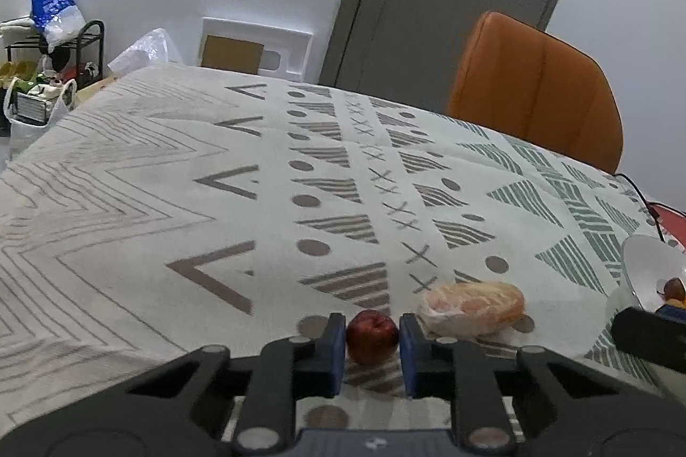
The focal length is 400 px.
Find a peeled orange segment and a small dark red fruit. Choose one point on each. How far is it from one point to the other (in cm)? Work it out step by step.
Peeled orange segment: pixel (471, 308), depth ≈ 19.5 cm
Small dark red fruit: pixel (372, 335), depth ≈ 14.0 cm
Offset in the image plane ≈ 5.0 cm
Depth offset = 19.5 - 14.0 = 5.5 cm
Distance = √(offset in the image plane² + depth offset²) = √(5.0² + 5.5²) = 7.4 cm
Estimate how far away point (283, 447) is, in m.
0.058
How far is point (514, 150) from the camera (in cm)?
44.8
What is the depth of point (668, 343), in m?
0.110
